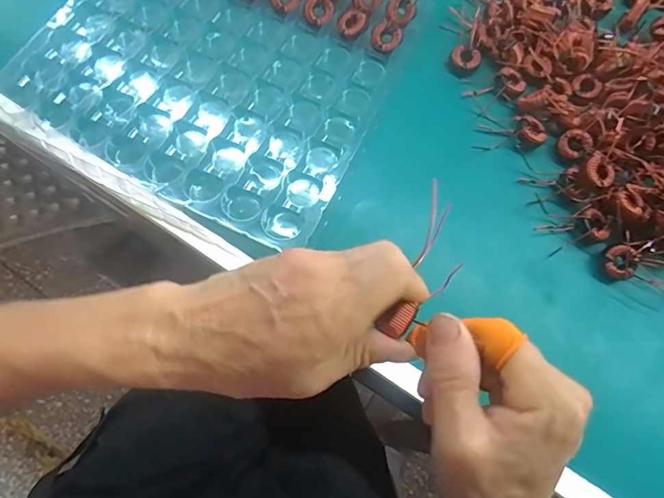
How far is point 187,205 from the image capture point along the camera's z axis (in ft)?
1.129

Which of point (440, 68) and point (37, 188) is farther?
point (37, 188)

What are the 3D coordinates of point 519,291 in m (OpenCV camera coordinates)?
(0.146, 0.033, 0.360)

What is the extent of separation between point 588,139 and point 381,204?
18.1 cm

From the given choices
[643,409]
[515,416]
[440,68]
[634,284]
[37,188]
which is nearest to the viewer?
[515,416]

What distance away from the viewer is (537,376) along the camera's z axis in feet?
0.671

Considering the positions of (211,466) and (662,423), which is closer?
(662,423)

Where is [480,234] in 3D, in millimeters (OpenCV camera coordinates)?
(119, -11, 372)

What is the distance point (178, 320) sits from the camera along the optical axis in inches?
8.83

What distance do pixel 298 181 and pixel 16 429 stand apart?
94.6cm

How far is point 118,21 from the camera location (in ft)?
1.368

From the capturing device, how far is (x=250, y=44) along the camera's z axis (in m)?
0.412

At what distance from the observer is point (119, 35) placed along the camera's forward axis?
413 mm

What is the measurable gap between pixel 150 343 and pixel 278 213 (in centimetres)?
16.4

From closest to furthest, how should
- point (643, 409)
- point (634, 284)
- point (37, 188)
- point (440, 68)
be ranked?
point (643, 409) < point (634, 284) < point (440, 68) < point (37, 188)

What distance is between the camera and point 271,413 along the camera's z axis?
0.415 meters

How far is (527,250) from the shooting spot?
0.371 m

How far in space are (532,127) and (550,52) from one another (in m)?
0.086

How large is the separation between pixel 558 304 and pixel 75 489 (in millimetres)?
406

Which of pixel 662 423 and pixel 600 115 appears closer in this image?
pixel 662 423

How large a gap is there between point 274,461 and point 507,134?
1.139 feet

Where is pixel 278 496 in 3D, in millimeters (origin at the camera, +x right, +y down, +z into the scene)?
(-44, 203, 380)

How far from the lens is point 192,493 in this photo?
375mm
